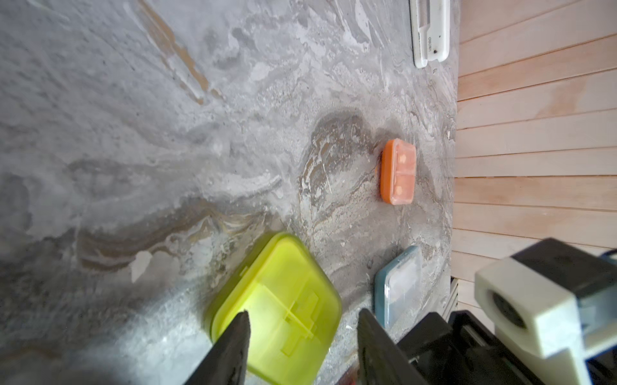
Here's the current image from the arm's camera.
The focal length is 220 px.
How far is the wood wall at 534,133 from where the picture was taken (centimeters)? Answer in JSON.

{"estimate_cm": 48.3}

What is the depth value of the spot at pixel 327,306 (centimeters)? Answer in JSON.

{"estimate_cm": 15.8}

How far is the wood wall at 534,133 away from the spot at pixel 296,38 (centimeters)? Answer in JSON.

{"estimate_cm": 62.0}

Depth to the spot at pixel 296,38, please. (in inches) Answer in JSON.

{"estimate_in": 6.0}

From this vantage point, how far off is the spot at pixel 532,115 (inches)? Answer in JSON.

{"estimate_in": 18.9}

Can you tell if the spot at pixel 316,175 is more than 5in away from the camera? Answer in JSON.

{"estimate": true}

